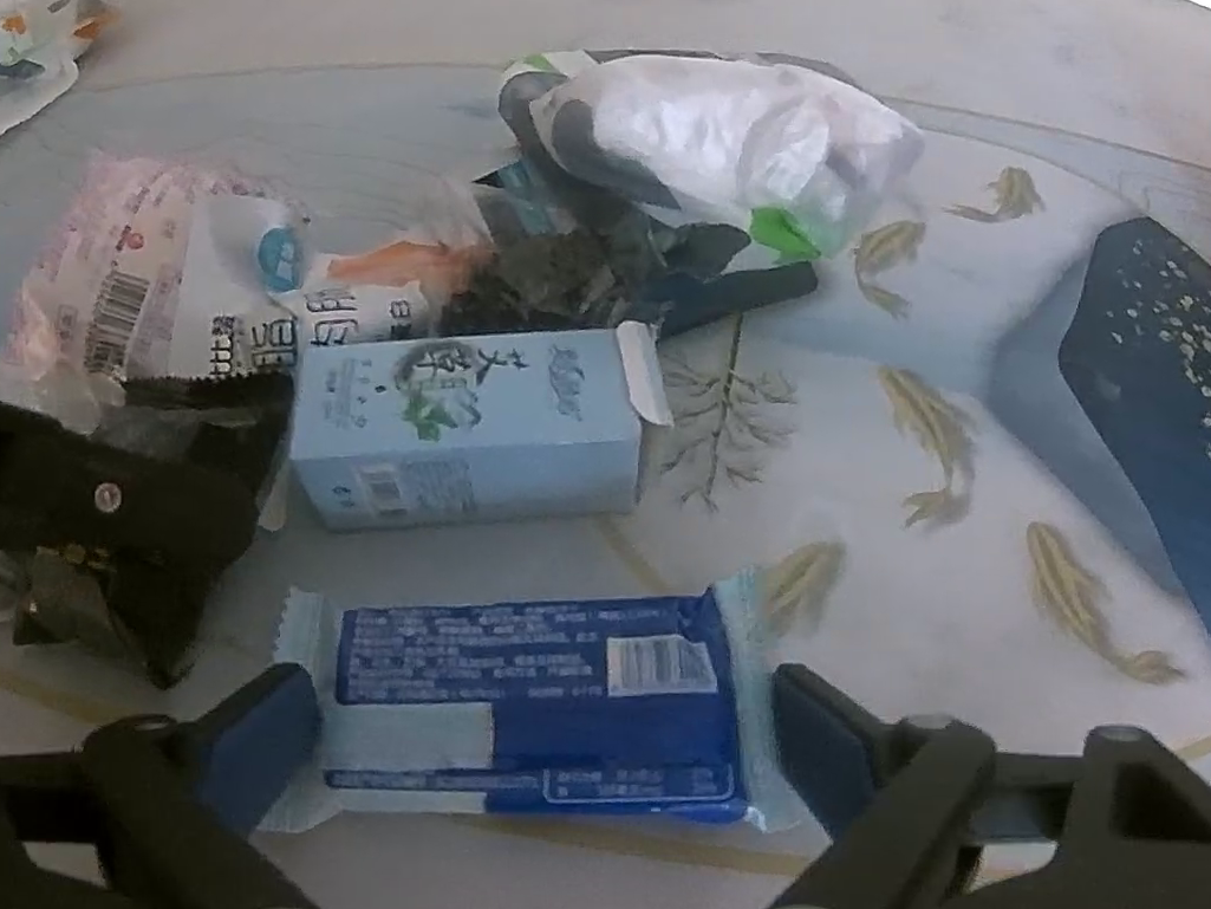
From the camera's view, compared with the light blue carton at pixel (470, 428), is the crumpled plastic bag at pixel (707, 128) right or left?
right
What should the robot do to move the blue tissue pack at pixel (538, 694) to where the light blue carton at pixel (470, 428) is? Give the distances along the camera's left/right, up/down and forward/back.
1.4 centimeters left / 4.4 centimeters up / 3.5 centimeters forward
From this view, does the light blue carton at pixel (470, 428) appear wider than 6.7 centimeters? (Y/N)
N
